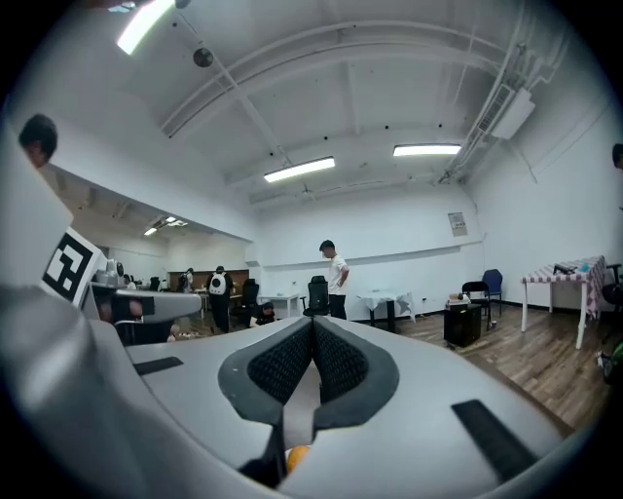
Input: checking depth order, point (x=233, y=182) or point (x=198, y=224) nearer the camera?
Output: point (x=198, y=224)
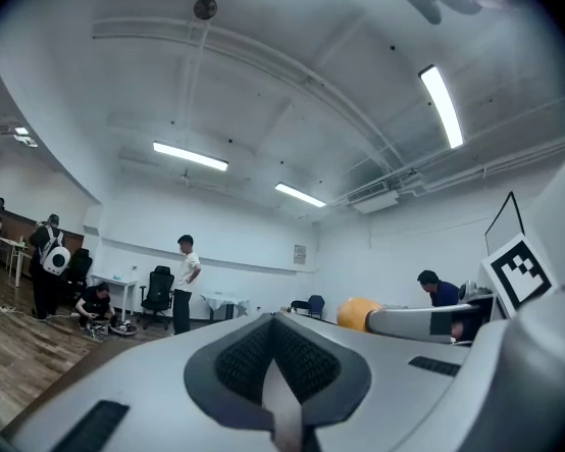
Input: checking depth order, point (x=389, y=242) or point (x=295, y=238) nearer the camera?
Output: point (x=389, y=242)
